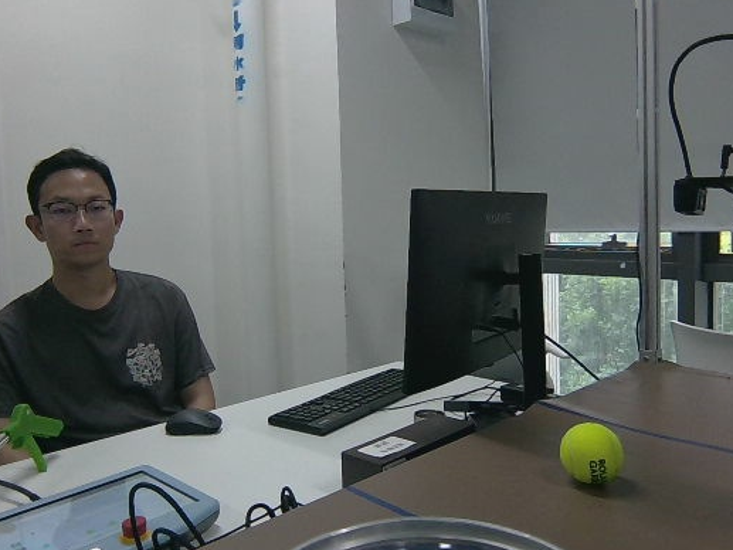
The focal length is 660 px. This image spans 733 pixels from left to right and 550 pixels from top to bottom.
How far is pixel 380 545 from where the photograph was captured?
0.524 meters

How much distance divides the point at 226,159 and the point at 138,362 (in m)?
1.330

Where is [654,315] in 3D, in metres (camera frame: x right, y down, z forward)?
(0.552, 0.077, 1.254)

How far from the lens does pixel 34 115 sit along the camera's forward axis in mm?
2273

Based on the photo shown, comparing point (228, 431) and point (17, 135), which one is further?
point (17, 135)

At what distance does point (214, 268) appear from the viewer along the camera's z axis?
2.751 meters

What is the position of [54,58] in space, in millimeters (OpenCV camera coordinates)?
(-1092, -758, 2305)

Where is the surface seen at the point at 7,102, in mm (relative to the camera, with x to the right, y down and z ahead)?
(-1204, -579, 2214)

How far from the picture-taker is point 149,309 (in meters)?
1.551

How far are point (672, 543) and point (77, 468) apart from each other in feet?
3.031

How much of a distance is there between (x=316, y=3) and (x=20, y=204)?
1248mm

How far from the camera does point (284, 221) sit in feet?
8.447

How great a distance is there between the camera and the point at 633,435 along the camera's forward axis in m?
0.889

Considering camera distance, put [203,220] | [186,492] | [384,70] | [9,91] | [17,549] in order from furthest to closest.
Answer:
1. [203,220]
2. [384,70]
3. [9,91]
4. [186,492]
5. [17,549]

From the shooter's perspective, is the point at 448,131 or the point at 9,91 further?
the point at 448,131

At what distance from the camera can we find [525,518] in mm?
672

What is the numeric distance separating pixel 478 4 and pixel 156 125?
57.61 inches

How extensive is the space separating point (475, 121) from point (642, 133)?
1.689 meters

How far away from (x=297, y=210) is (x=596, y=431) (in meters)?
1.903

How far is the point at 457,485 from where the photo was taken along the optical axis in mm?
753

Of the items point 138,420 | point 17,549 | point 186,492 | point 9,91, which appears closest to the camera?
point 17,549

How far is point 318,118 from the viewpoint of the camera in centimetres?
240.5
